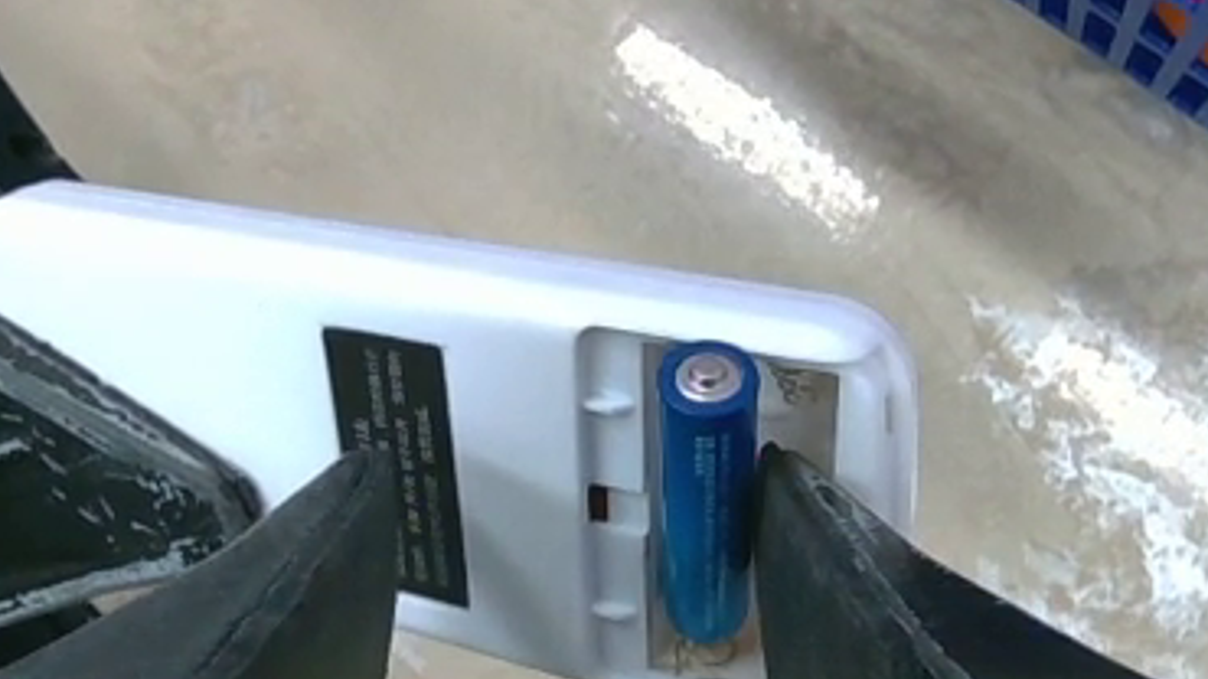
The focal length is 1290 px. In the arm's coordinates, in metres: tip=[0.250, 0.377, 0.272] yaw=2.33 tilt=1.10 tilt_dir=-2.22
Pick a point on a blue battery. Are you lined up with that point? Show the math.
Blue battery: at (706, 377)
Going straight down, the gripper lands at: (571, 477)
Offset right in the image ≈ 0.020 m
Offset up in the image ≈ 0.008 m
Image right, in the arm's axes = (cos(yaw), sin(yaw)) = (cos(2.33), sin(2.33)) = (-0.688, 0.725)
Image up, in the arm's axes = (-sin(yaw), cos(yaw)) = (-0.725, -0.688)
Move = offset right × image right + offset up × image up = 0.020 × (-0.688, 0.725) + 0.008 × (-0.725, -0.688) = (-0.020, 0.009) m
Goal = tip + move = (0.250, 0.377) + (-0.020, 0.009) = (0.230, 0.386) m
Distance to move = √((-0.020)² + 0.009²) = 0.022 m
Lined up (within 0.02 m)? 0.022 ≥ 0.02, so no
